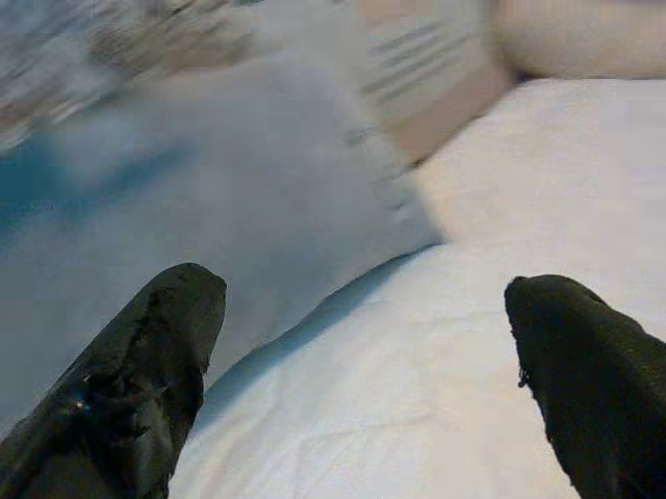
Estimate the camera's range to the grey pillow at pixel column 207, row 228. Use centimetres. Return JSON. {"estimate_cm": 26.8}
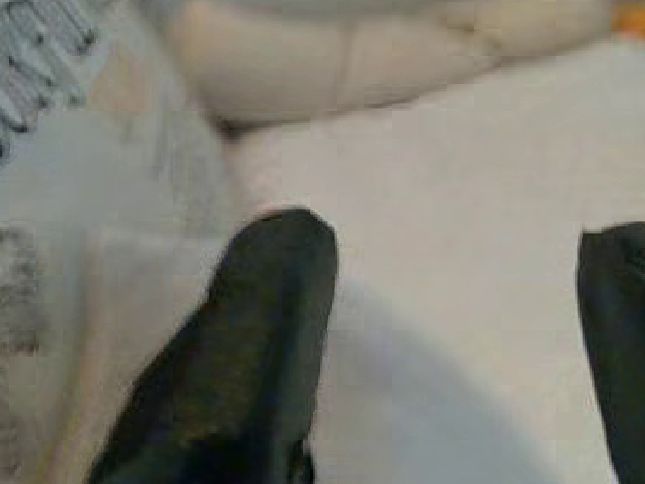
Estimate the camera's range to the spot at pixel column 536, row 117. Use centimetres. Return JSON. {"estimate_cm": 88.9}
